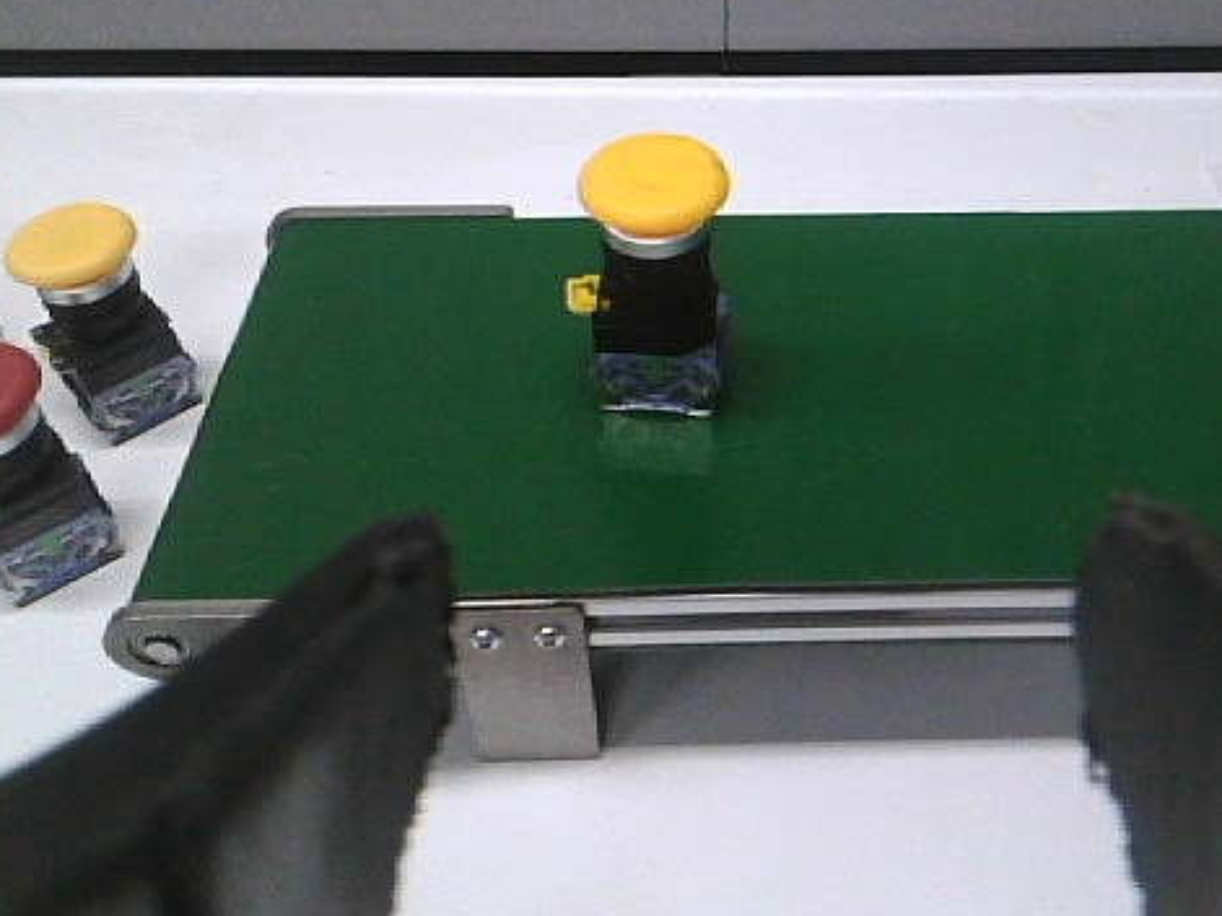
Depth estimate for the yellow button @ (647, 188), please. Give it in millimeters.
317
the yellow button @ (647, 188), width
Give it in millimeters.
37
